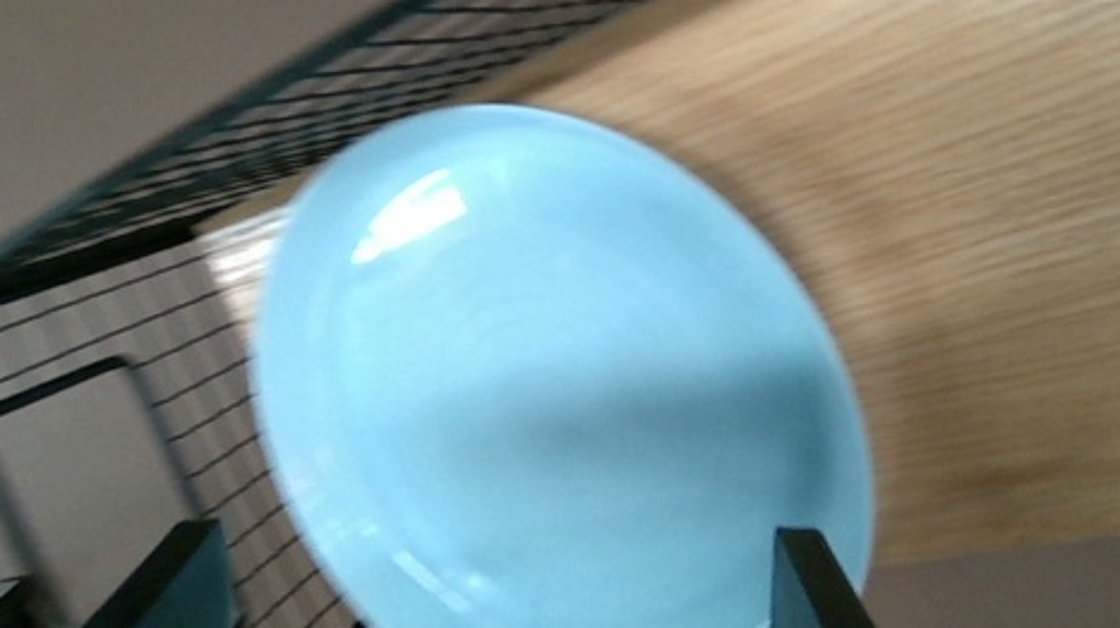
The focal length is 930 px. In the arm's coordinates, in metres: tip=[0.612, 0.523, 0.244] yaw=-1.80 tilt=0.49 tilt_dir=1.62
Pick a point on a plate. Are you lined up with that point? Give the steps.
Plate: at (552, 389)
Where the gripper would land: (669, 381)
Offset right in the picture ≈ -0.033 m
Offset up in the picture ≈ -0.009 m
Picture right, in the arm's axes = (cos(yaw), sin(yaw)) = (cos(-1.80), sin(-1.80)) = (-0.227, -0.974)
Picture up, in the arm's axes = (-sin(yaw), cos(yaw)) = (0.974, -0.227)
Move = offset right × picture right + offset up × picture up = -0.033 × (-0.227, -0.974) + (-0.009) × (0.974, -0.227) = (-0.001, 0.034) m
New position = tip + move = (0.612, 0.523) + (-0.001, 0.034) = (0.611, 0.557) m
Length of the move = √((-0.001)² + 0.034²) = 0.034 m
Lined up (within 0.02 m)? 0.034 ≥ 0.02, so no
